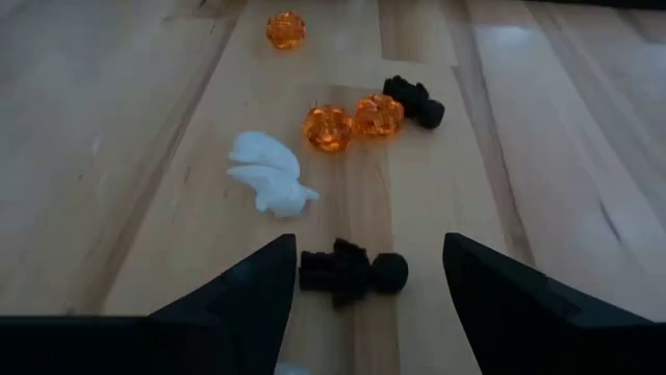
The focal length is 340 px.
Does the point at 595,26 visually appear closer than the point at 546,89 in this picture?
No

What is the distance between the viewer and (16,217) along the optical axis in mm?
122

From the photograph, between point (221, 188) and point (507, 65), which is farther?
point (507, 65)

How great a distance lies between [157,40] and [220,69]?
49 mm

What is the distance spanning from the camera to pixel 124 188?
13.2 cm

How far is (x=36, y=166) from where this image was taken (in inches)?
5.37

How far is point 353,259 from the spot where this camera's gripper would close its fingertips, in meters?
0.007

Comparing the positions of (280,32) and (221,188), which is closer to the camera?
(221,188)

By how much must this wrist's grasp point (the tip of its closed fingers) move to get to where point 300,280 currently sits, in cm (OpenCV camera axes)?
(-2.2, 1.1, 0.1)

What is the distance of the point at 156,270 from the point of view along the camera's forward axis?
11.3cm

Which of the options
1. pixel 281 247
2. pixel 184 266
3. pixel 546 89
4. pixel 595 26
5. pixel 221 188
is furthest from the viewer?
pixel 595 26

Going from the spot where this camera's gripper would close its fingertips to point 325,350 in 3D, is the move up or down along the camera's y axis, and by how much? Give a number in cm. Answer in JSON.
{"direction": "down", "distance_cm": 3.0}

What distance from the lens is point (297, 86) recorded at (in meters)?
0.18

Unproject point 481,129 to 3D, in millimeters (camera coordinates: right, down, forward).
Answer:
(72, -29, 166)

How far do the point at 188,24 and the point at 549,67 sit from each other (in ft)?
0.73

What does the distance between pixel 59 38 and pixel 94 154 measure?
10.3 cm

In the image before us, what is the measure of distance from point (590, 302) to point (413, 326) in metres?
0.06

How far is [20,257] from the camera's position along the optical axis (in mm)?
113

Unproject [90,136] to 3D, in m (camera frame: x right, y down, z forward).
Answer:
(-0.109, -0.023, 0.147)

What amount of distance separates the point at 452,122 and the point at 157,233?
140 mm

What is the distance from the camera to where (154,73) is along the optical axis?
0.581ft

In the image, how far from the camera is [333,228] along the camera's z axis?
127 mm

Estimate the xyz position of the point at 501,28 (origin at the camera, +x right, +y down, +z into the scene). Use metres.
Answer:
(0.113, -0.109, 0.228)

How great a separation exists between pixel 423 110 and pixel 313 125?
53 millimetres

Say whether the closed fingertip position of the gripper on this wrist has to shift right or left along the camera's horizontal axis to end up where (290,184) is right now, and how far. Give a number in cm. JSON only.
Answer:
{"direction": "left", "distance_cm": 2.8}

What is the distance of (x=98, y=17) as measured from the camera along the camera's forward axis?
8.10 inches

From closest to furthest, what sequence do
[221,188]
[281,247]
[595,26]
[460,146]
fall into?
[281,247] → [221,188] → [460,146] → [595,26]
